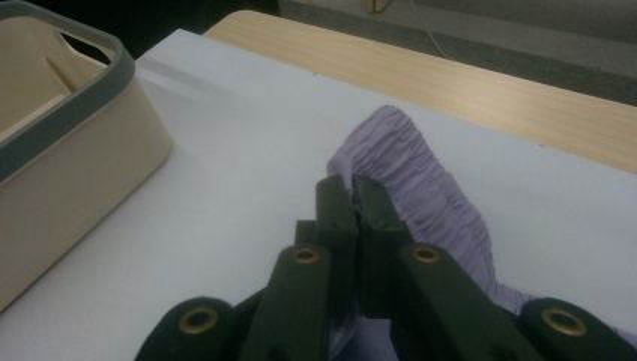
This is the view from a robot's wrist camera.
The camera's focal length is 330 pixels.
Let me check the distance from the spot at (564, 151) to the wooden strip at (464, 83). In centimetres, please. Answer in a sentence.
The estimated distance from the wooden strip at (464, 83) to the spot at (564, 151) is 10.6 centimetres.

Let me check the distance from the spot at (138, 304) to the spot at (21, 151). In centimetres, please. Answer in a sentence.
The estimated distance from the spot at (21, 151) to the spot at (138, 304) is 10.9 centimetres.

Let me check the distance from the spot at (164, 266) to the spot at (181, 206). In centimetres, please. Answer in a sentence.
The estimated distance from the spot at (181, 206) to the spot at (164, 266) is 4.6 centimetres.

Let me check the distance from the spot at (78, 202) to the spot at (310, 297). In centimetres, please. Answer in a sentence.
The estimated distance from the spot at (310, 297) to the spot at (78, 202) is 22.8 centimetres.

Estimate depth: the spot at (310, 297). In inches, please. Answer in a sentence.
The range from the camera to the spot at (310, 297) is 2.3 inches.

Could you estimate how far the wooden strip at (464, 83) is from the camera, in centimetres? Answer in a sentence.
Relative to the camera, the wooden strip at (464, 83) sits at a depth of 31.8 centimetres.

